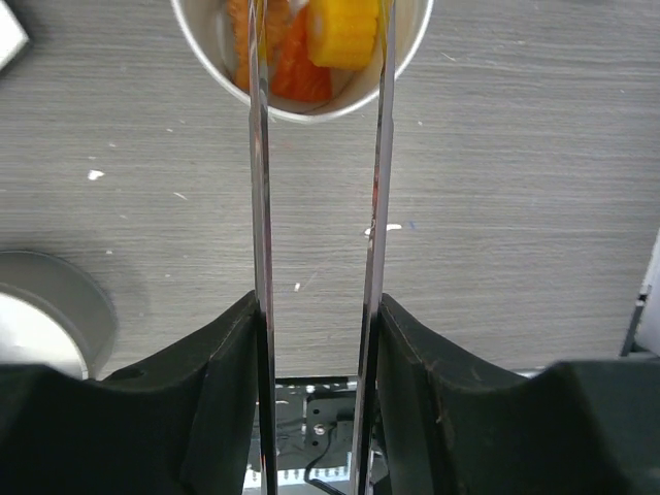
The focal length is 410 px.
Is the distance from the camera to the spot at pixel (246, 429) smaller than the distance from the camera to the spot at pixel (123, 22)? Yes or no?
yes
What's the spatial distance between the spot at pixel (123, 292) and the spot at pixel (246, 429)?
Best guess: 278 mm.
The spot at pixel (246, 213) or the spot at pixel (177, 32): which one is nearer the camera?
The closer one is the spot at pixel (177, 32).
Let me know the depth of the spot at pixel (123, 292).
It's about 344 mm away.
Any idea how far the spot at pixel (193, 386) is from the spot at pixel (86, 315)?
That's roughly 294 mm.
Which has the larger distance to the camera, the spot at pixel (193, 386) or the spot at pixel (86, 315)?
The spot at pixel (86, 315) is the more distant one.
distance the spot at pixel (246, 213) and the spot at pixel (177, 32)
Roughly 140 mm.
